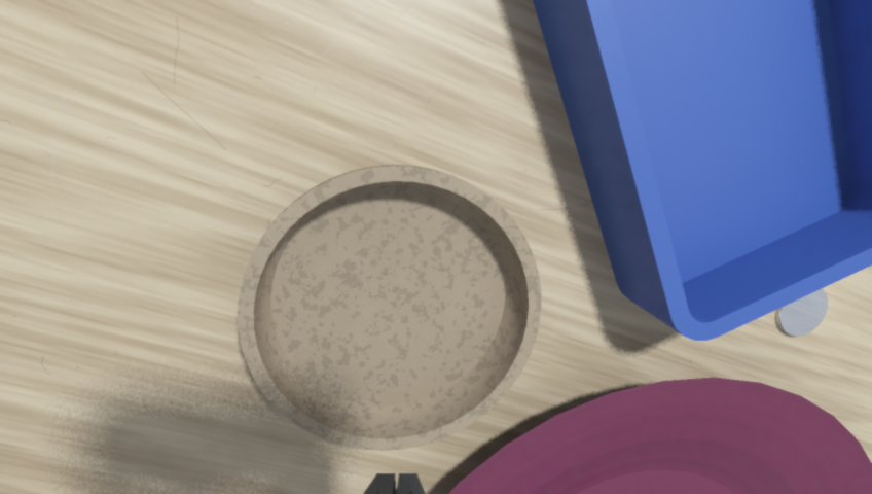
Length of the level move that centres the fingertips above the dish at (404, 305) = 0.9cm
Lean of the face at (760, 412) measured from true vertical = 74°
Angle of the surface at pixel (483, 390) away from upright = 5°
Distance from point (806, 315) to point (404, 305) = 16.2cm
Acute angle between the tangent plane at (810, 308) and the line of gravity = 90°
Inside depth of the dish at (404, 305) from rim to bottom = 1.4cm
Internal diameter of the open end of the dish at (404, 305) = 8.5cm
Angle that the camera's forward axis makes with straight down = 18°
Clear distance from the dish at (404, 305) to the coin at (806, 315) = 10.7cm
